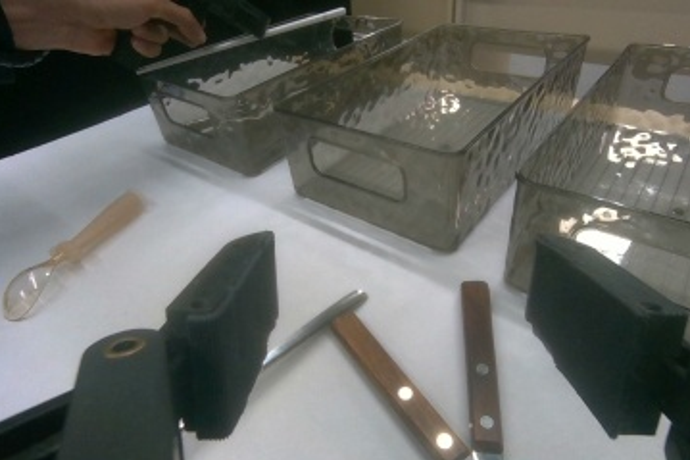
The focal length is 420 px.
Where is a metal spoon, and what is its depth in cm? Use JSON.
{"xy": [27, 285], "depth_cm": 29.2}
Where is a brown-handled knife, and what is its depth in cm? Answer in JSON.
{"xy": [477, 308], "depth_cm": 23.1}
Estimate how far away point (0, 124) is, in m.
0.522
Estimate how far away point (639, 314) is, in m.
0.066
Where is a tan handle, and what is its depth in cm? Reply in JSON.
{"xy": [125, 206], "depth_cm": 34.1}
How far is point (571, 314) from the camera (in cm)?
8.3
